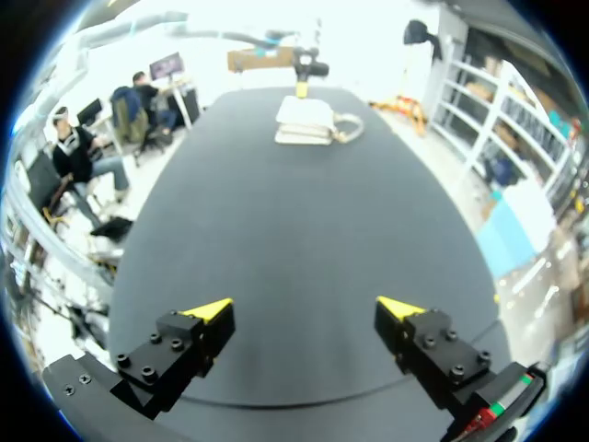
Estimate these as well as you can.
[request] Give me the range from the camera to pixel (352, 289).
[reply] About 24.1cm from the camera.
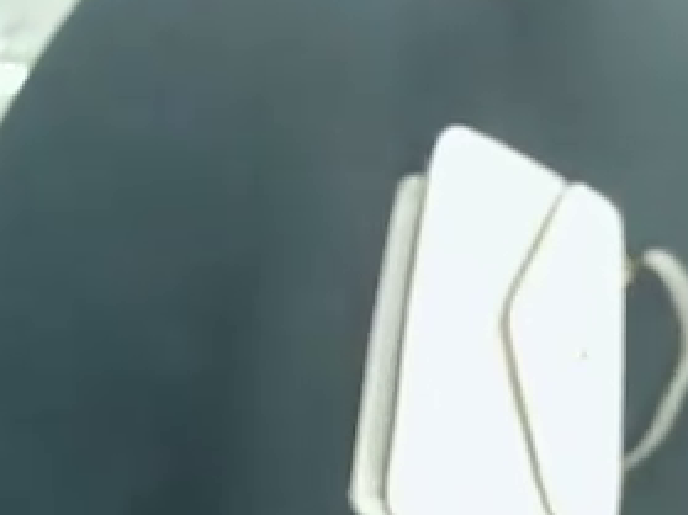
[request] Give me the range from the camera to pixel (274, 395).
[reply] About 26.3cm from the camera.
